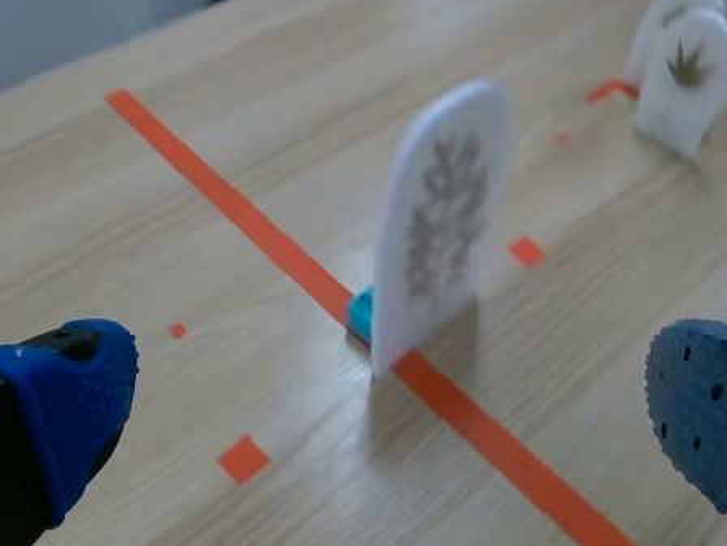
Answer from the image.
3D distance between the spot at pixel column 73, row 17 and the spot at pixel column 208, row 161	999 mm.
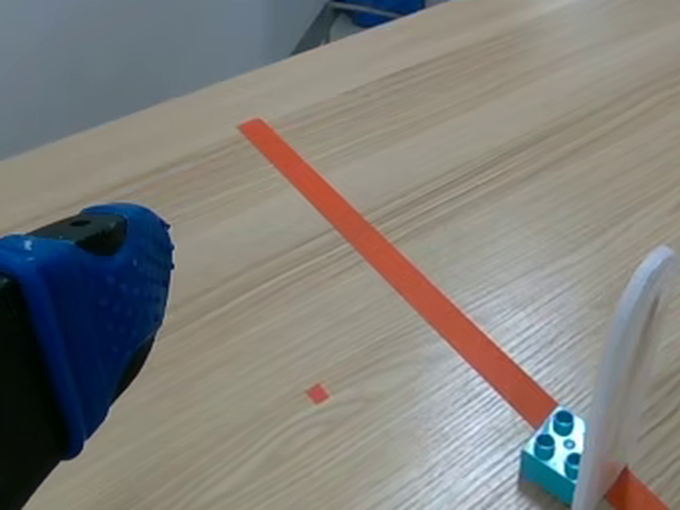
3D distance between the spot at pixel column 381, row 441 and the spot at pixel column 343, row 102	295 mm.
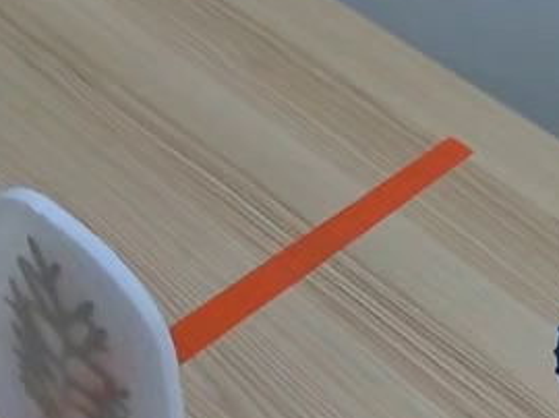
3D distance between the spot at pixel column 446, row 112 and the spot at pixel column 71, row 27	255 mm.
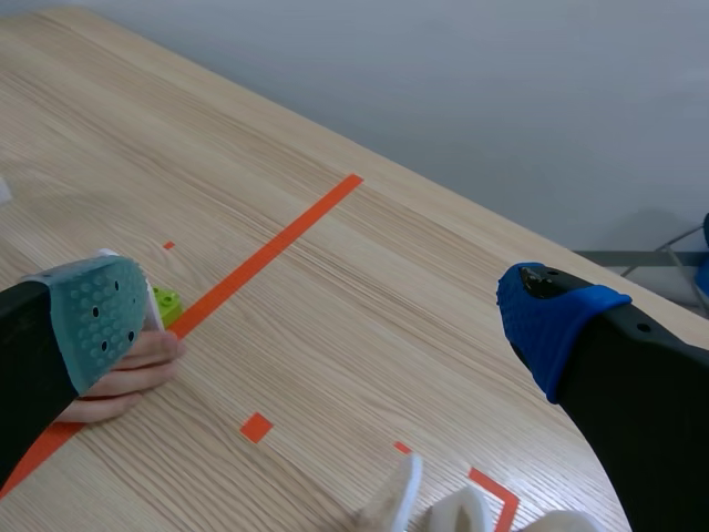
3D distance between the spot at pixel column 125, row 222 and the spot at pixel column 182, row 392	214 mm.
